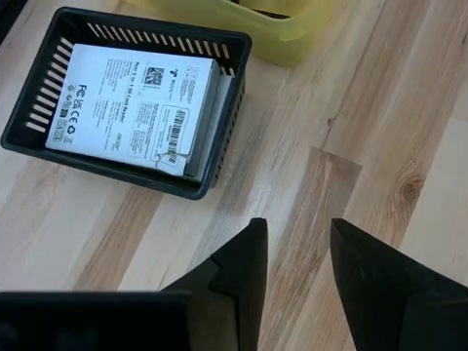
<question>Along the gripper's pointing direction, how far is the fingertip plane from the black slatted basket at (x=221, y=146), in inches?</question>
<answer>Around 4.1 in to go.</answer>
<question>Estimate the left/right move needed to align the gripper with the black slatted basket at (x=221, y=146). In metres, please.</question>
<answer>Approximately 0.043 m to the left.</answer>
